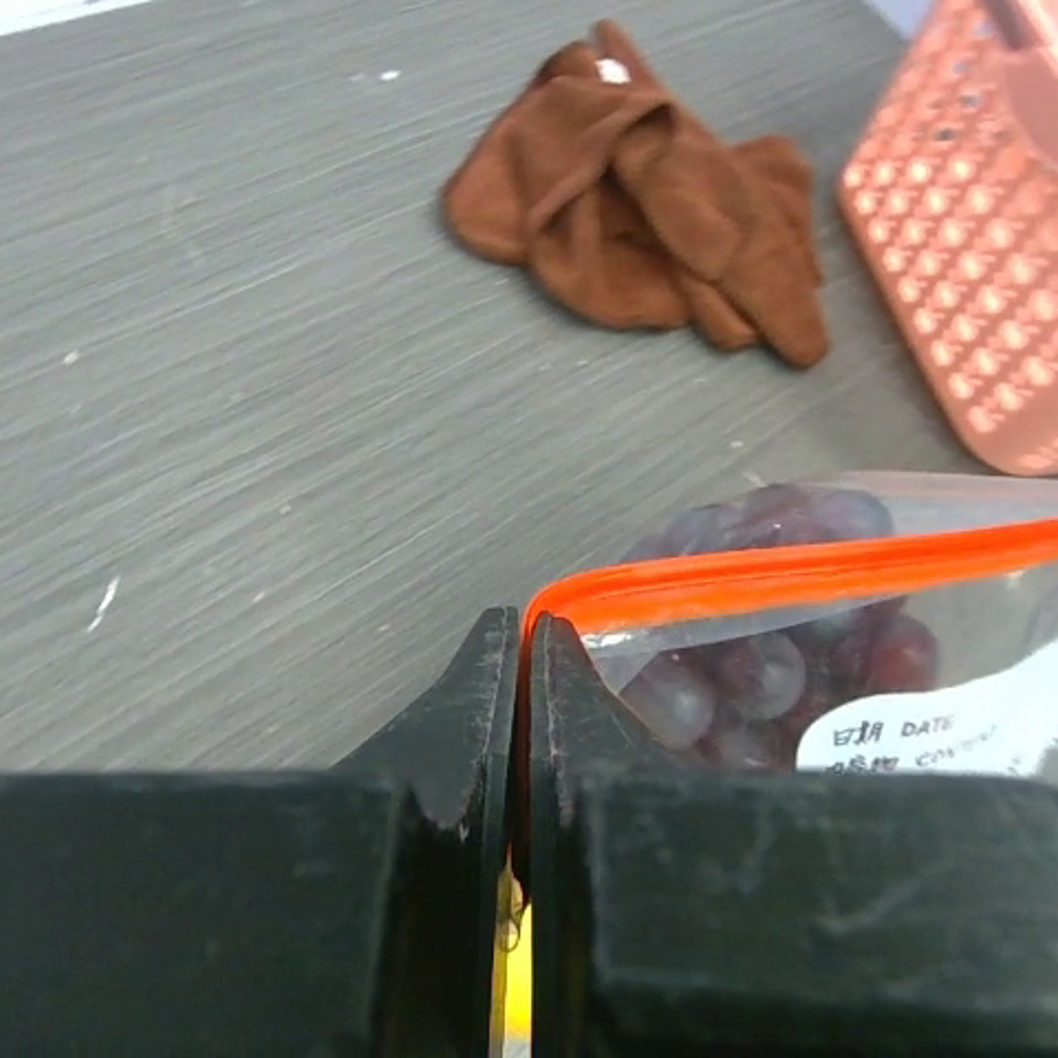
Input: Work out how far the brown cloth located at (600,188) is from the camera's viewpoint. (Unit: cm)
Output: approximately 45.9 cm
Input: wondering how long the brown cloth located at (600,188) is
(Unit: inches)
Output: approximately 8.8 in
